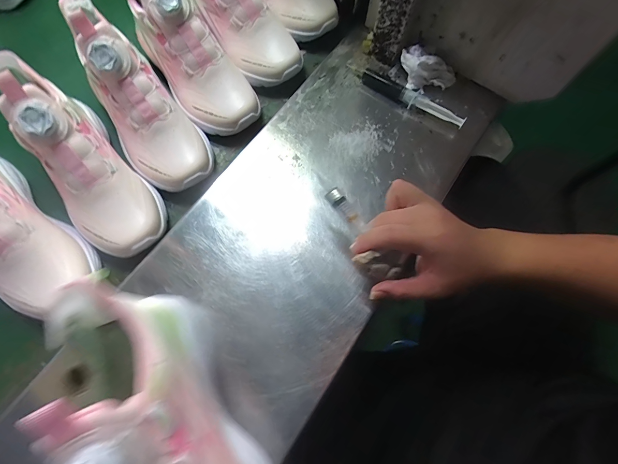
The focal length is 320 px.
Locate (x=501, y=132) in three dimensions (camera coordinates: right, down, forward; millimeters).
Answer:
(517, -266, 859)

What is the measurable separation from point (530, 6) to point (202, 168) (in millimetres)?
379

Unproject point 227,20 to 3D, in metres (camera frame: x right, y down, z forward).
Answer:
(-0.107, -0.278, 0.421)

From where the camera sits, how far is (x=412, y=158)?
39.6 cm

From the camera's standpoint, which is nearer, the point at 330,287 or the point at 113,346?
the point at 113,346

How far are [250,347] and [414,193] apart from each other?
0.221 metres

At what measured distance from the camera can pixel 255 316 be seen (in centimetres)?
33.2

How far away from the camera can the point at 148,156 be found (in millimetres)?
380

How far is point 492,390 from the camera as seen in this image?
1.064 feet

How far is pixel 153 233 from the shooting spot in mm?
361

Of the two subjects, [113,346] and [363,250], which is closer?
[113,346]

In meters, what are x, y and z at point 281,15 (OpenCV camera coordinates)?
(-0.040, -0.311, 0.460)

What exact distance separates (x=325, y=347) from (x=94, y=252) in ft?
0.925

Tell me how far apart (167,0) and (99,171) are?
0.202 m

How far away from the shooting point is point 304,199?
1.241ft

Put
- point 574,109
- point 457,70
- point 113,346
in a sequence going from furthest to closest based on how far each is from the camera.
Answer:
point 574,109, point 457,70, point 113,346

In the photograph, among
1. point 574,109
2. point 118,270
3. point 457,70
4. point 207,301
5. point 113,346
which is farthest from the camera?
point 574,109

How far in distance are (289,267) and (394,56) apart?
1.013 feet

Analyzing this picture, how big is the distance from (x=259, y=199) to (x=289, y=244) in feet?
0.222

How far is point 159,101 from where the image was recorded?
0.370 metres

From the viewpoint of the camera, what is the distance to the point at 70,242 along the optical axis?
1.173ft

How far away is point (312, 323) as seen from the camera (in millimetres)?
330
